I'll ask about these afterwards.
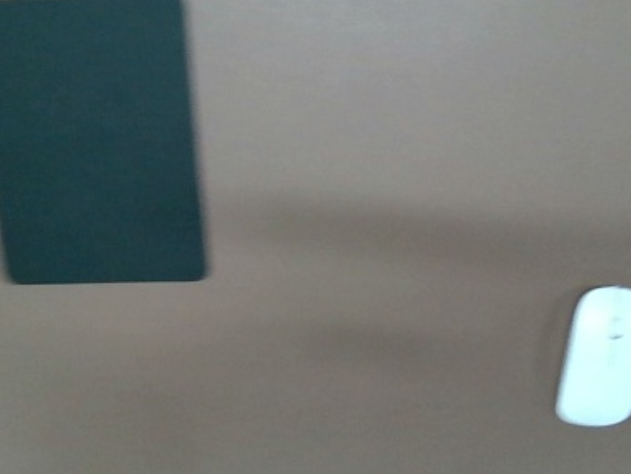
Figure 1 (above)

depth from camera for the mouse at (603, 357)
18.8 inches
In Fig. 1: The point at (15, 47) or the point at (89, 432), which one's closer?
The point at (15, 47)
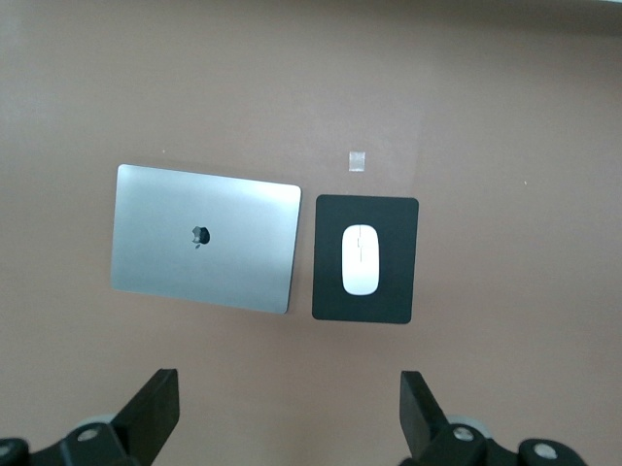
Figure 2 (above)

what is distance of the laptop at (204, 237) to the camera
24.3 inches
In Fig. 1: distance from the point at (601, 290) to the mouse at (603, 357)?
2.0 inches
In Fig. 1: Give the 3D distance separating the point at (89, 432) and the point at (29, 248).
6.4 inches
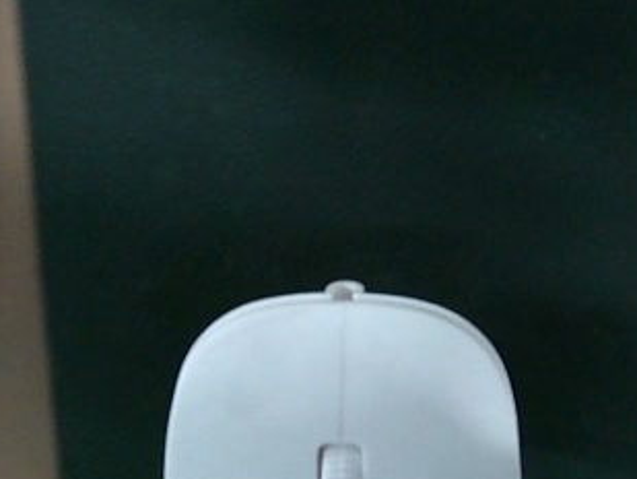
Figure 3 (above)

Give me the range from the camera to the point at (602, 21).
5.4 inches
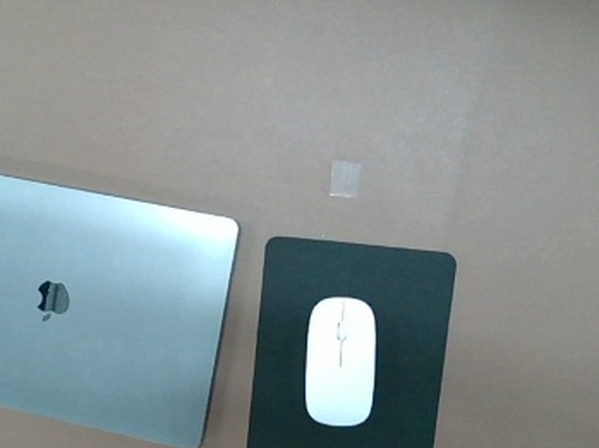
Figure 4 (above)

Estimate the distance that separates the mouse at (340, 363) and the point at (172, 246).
7.0 inches
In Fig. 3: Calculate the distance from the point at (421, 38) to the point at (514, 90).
0.8 inches
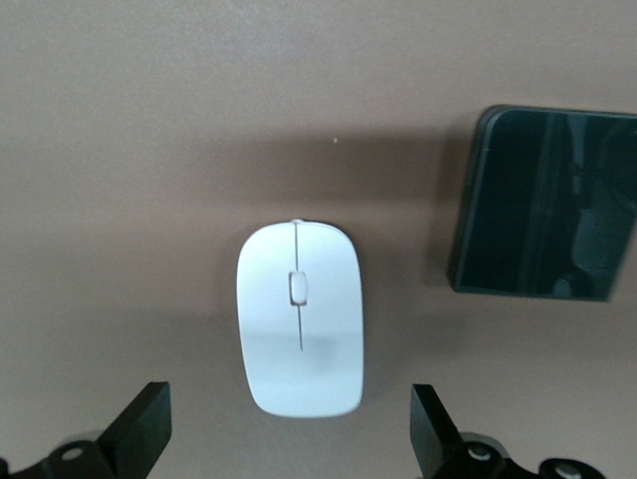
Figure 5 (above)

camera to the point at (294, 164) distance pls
7.1 inches
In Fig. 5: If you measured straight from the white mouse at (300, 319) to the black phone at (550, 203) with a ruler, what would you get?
4.8 inches
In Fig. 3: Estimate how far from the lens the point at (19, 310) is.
7.7 inches
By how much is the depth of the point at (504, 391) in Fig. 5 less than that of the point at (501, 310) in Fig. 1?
10.3 inches
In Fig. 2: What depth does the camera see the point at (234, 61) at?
23.3 inches
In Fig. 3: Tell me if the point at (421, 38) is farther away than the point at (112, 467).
No
